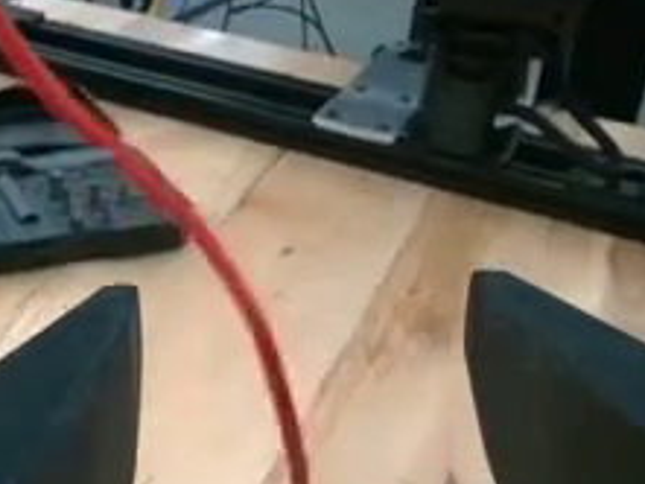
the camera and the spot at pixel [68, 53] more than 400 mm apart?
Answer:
Yes
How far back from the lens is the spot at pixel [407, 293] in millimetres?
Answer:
457
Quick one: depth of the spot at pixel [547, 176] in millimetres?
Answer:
552
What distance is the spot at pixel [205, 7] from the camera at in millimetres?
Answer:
3113
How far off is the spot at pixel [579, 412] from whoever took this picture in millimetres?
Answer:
83
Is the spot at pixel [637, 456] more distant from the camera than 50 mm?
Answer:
Yes
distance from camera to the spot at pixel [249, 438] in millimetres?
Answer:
354
